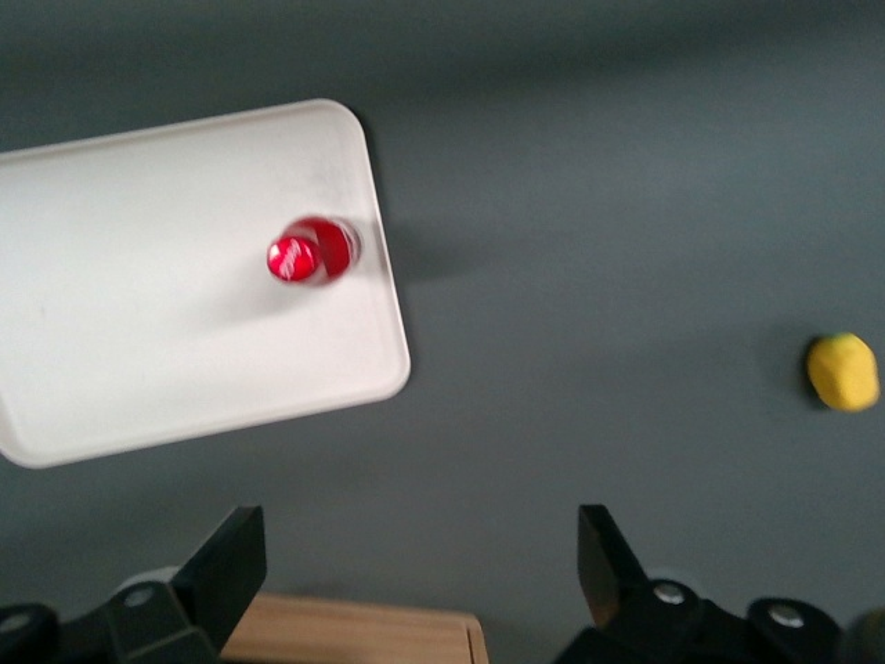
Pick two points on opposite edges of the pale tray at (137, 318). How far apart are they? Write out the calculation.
True span: about 27.1 cm
Edge pixels: (156, 128), (210, 433)
Span in the image = sqrt((210 - 156)^2 + (433 - 128)^2) = 310 px
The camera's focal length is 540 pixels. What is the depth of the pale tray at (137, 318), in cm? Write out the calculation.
Distance = focal length * true span / span in the image = 540 * 27.1 / 310 = 47.2 cm
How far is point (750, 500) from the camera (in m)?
0.576
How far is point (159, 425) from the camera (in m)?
0.491
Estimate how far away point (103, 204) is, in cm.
44.8
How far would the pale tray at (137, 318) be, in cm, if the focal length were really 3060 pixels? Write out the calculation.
Distance = focal length * true span / span in the image = 3060 * 27.1 / 310 = 267.5 cm
